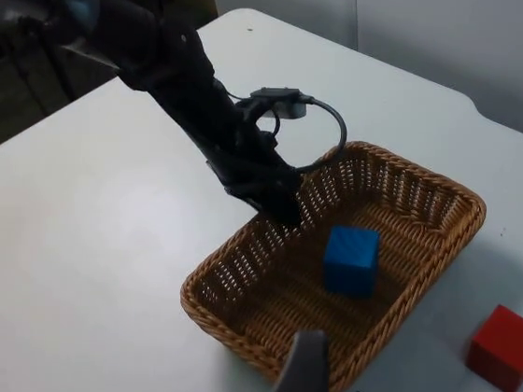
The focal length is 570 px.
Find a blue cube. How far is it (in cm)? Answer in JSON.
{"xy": [352, 260], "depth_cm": 56.3}
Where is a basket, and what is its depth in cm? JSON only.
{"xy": [448, 222], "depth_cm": 63.0}
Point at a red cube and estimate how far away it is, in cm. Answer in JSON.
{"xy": [506, 348], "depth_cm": 50.0}
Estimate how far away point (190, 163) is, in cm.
78.2
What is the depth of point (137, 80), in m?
0.47
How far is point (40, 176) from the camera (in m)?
0.79
